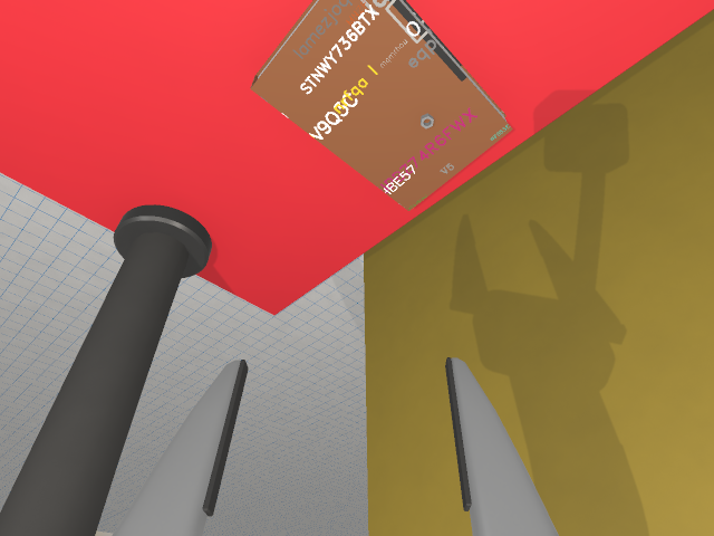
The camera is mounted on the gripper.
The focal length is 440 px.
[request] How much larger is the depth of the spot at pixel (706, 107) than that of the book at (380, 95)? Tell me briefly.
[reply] Roughly 13.3 centimeters farther from the camera.
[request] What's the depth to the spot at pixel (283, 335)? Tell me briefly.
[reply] About 181.7 centimeters from the camera.
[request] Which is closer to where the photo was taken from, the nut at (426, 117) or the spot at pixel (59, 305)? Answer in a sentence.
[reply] The nut at (426, 117) is nearer the lens.
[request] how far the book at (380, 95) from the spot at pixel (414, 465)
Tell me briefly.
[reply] Approximately 41.9 centimeters.
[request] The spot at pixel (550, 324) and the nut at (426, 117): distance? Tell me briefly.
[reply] Straight line: 28.2 centimeters.
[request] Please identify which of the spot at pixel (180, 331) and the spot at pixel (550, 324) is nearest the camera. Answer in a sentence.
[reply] I'd say the spot at pixel (550, 324).
